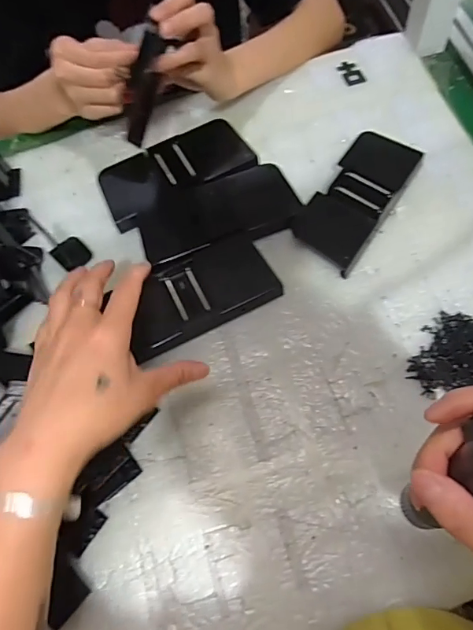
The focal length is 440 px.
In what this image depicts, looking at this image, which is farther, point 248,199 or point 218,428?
point 248,199

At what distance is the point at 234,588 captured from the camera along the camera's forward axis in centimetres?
32.8

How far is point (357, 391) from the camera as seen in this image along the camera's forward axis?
0.380 metres

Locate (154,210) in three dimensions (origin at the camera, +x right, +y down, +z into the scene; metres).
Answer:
(-0.083, -0.107, 0.466)

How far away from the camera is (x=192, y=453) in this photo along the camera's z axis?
14.70 inches

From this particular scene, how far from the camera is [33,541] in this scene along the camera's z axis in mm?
254

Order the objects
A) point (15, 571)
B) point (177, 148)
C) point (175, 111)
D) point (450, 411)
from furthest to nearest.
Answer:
point (175, 111)
point (177, 148)
point (15, 571)
point (450, 411)

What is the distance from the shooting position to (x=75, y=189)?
511 mm

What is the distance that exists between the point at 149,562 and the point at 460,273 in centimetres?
37.7

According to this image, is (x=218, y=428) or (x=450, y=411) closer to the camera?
(x=450, y=411)

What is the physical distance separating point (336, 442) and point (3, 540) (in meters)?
0.244

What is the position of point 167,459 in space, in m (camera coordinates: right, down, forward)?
(-0.058, 0.124, 0.375)

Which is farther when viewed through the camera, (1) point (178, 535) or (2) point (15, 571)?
(1) point (178, 535)

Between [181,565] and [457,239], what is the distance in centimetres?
39.2

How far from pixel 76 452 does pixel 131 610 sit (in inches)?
6.15

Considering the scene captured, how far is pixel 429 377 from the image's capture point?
379 millimetres

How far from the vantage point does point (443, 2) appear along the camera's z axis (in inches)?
19.82

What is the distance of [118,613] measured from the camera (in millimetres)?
332

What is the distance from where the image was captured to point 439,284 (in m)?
0.416

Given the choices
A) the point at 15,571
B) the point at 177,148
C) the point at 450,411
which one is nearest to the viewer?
the point at 450,411

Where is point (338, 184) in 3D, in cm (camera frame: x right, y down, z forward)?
(10.3, -13.1, 44.5)

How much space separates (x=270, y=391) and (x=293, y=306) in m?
0.085

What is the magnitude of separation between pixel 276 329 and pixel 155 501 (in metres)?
0.182
